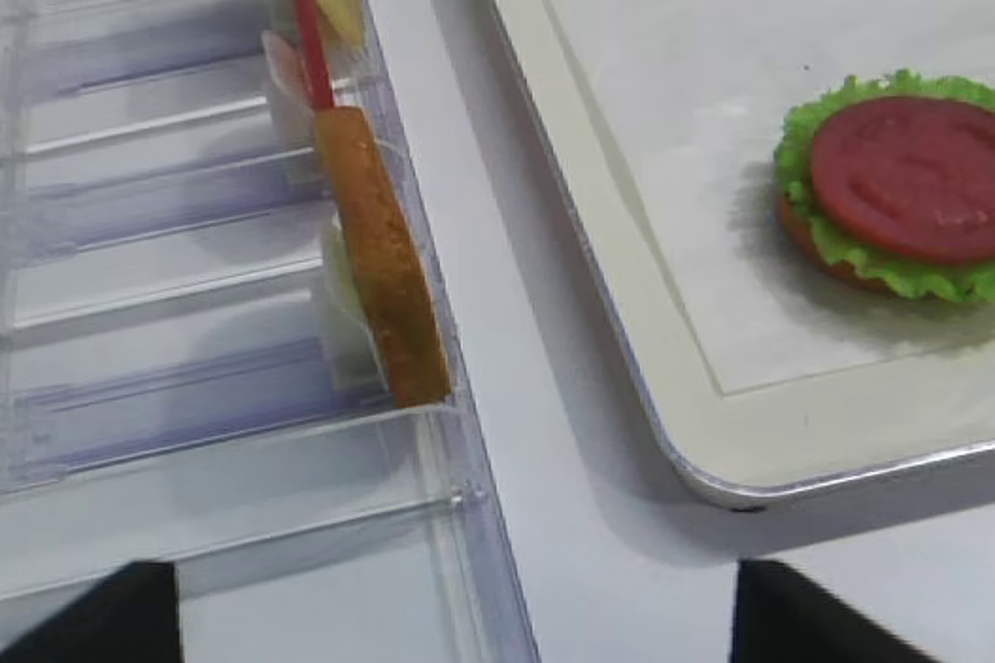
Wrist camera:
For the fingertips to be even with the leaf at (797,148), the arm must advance 265 mm.
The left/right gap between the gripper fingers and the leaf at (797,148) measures 134 mm to the right.
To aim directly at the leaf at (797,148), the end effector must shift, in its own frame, up.
